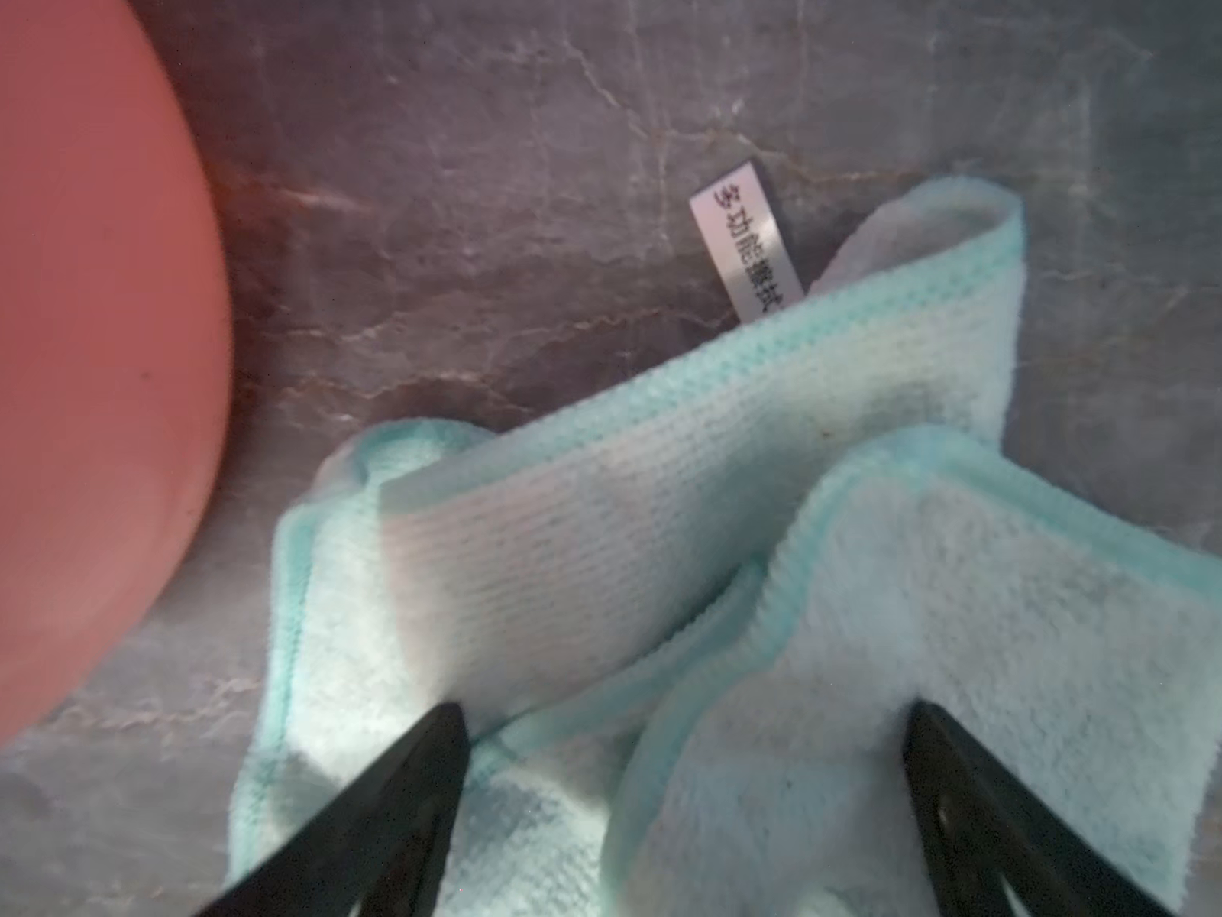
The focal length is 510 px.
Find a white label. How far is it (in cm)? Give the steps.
Position in the image: (730, 205)
Opposite edges: (712, 257), (778, 230)
Size in the image = √((778 - 712)² + (257 - 230)²) = 71 px
Actual size ≈ 1.3 cm
Depth = focal length × actual size / size in the image = 510 × 1.3 / 71 = 9.3 cm
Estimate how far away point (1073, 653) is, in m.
0.08
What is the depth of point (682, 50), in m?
0.09
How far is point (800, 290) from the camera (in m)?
0.09
